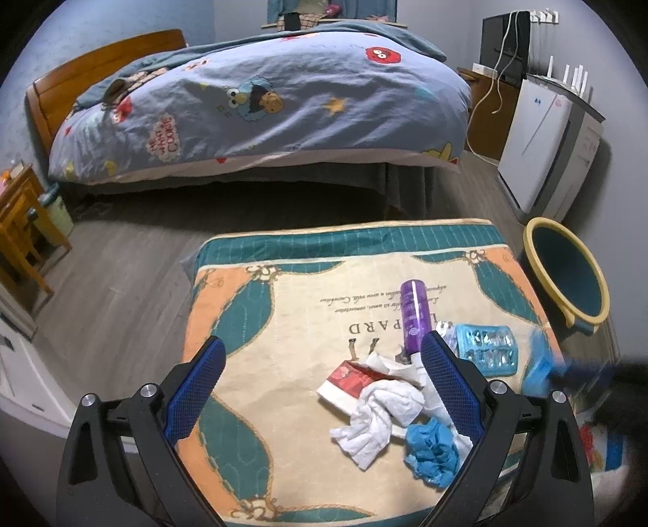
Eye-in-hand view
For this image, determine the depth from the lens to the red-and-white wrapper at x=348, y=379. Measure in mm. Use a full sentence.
The red-and-white wrapper at x=348, y=379 appears at a camera distance of 231 mm.

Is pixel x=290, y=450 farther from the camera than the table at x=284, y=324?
No

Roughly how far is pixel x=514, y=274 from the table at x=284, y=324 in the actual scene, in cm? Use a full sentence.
The segment joining pixel x=514, y=274 and the table at x=284, y=324 has a length of 37 cm.

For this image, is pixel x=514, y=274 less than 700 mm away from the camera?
Yes

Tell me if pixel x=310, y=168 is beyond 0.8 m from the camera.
No

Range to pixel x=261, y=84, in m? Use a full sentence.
The camera is separated from pixel x=261, y=84 by 0.45 m.

